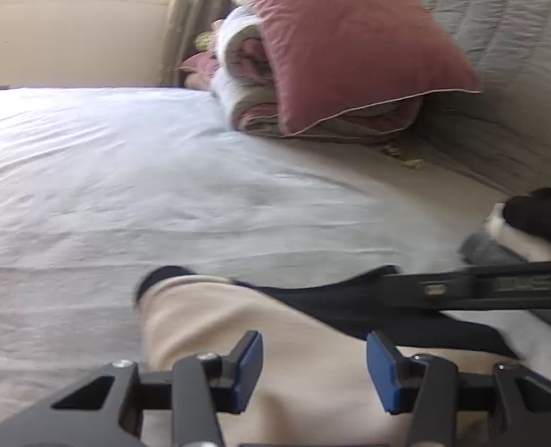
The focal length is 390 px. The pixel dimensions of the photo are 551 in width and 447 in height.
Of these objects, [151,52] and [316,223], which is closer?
[316,223]

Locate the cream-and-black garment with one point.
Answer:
[297, 349]

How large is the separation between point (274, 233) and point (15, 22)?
2.363 meters

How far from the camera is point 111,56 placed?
204.2 centimetres

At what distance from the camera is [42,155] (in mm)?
526

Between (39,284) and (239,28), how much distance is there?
0.775m

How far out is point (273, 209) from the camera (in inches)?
18.75

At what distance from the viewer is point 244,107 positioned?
873 mm

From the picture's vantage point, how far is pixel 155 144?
2.145 ft

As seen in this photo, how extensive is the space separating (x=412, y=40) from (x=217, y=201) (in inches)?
19.54

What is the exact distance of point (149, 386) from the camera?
91 mm

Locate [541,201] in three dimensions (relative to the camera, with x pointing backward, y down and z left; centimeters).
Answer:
(-36.6, -3.0, -29.9)

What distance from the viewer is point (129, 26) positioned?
2.008 meters

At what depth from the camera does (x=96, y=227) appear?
0.364 m

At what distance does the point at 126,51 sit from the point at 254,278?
2232 millimetres

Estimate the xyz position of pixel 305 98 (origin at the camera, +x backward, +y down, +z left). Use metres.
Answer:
(-0.715, -0.240, -0.053)

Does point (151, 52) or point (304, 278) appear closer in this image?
point (304, 278)

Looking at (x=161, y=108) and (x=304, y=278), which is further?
(x=161, y=108)
